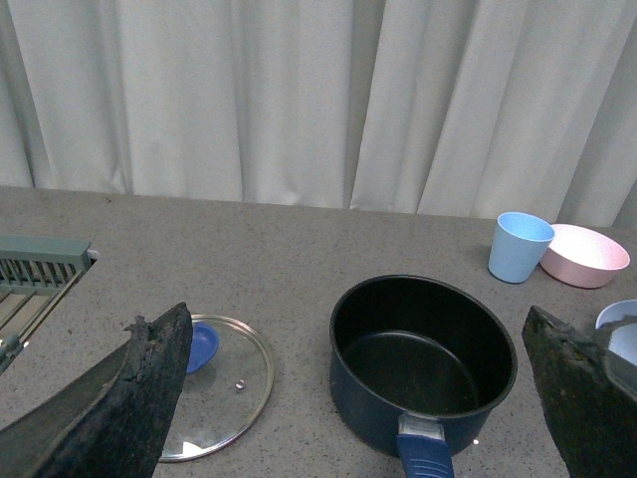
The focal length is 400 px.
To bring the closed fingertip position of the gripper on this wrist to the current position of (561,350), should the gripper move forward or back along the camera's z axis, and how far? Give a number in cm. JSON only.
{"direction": "back", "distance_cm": 1.7}

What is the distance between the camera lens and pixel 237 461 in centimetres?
33.8

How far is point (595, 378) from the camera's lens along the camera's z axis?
2.99 inches

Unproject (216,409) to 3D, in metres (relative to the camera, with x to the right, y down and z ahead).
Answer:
(-0.097, 0.156, 0.376)

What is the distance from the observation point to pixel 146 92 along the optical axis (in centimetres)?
62.8

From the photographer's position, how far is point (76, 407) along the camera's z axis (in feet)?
0.21

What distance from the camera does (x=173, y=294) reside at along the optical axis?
513 millimetres

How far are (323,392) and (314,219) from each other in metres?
0.35

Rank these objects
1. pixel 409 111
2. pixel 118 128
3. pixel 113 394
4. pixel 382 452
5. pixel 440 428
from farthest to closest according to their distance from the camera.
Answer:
pixel 118 128 > pixel 409 111 > pixel 382 452 > pixel 440 428 > pixel 113 394

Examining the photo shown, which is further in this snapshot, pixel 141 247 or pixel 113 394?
pixel 141 247

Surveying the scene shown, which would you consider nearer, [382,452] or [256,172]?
[382,452]

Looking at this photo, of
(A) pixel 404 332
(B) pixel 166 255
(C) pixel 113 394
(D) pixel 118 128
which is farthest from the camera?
(D) pixel 118 128

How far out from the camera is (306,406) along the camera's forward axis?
38.7 cm

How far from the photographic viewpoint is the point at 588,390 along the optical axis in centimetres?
7.8

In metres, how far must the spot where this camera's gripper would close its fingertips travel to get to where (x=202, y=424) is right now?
0.32

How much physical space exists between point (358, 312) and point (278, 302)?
12.6 centimetres

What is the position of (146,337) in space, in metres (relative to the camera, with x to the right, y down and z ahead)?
(-0.035, 0.019, 0.082)

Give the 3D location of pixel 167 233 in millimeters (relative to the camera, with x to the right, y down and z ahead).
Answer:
(-239, -19, 631)

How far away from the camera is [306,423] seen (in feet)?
1.22

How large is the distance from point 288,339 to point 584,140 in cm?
59.0

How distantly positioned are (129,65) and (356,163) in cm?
39.0

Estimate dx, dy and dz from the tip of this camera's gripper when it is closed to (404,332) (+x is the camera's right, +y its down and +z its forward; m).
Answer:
(0.090, 0.082, 0.359)

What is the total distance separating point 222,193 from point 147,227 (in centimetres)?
14.7

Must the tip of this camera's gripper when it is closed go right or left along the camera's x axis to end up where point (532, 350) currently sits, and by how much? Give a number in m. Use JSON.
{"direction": "right", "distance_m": 0.042}

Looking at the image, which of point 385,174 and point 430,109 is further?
point 385,174

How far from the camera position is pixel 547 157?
25.94 inches

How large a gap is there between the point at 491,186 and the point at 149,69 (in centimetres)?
60.2
